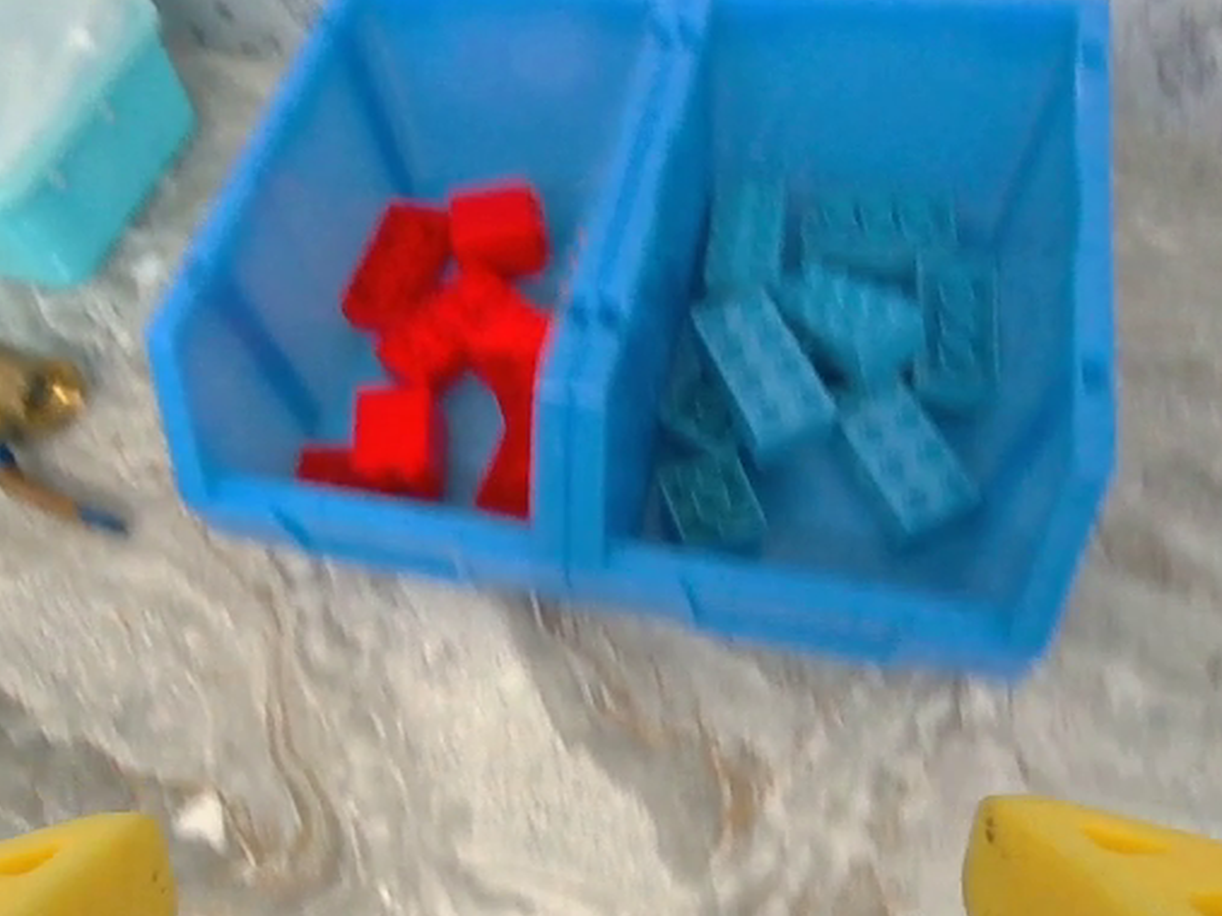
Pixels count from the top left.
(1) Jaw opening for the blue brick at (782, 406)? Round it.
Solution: roughly 3cm
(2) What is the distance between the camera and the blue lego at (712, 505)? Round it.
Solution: 36cm.
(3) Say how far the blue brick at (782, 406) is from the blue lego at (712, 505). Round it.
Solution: Close to 5cm.
